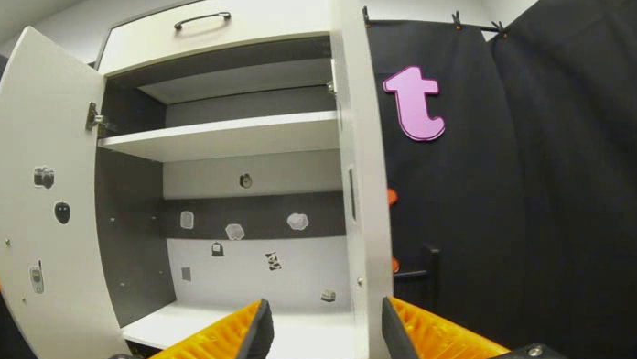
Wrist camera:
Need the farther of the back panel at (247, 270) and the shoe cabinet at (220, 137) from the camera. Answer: The back panel
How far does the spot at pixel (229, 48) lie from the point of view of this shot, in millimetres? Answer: Approximately 447 mm
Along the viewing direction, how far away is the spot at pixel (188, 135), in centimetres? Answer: Approximately 44.8 cm
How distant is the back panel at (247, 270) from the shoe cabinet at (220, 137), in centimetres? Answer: Approximately 40.9 cm
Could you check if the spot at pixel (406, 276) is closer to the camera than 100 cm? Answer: Yes
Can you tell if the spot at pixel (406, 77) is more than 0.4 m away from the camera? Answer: Yes
